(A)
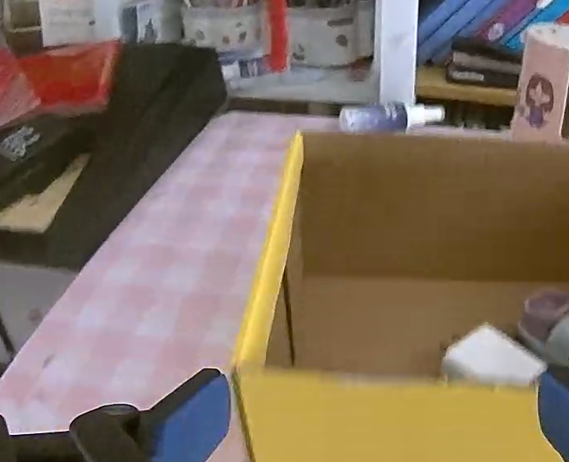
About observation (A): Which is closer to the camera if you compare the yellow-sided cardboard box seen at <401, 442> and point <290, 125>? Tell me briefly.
The yellow-sided cardboard box seen at <401, 442>, it seems.
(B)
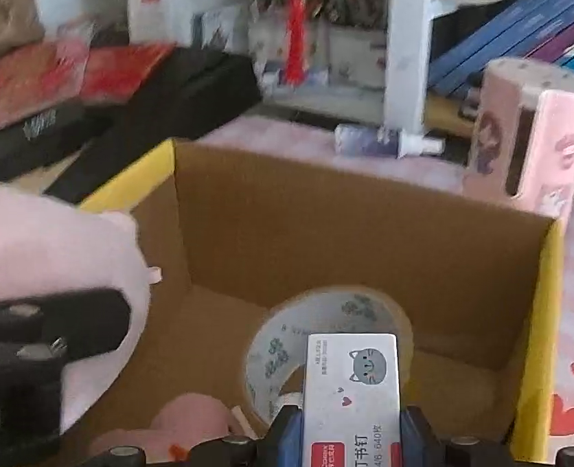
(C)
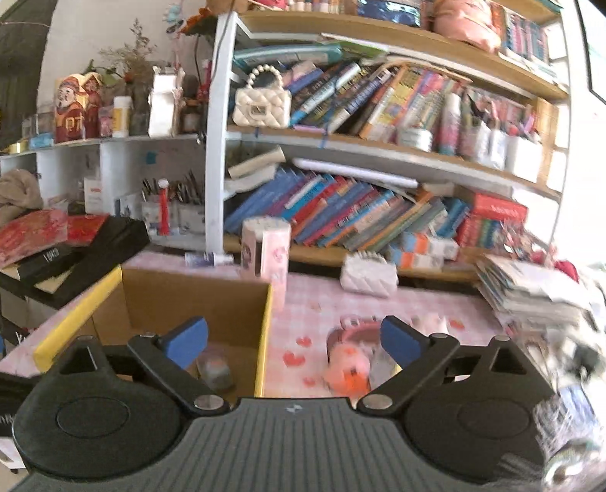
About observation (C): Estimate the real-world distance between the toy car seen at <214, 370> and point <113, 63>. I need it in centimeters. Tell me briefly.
The distance is about 114.3 cm.
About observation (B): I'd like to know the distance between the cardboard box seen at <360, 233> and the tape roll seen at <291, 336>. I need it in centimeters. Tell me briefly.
About 7.8 cm.
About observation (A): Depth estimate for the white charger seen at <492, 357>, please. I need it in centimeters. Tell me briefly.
Its depth is about 33.9 cm.
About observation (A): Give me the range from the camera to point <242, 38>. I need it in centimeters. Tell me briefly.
I'd estimate 85.3 cm.
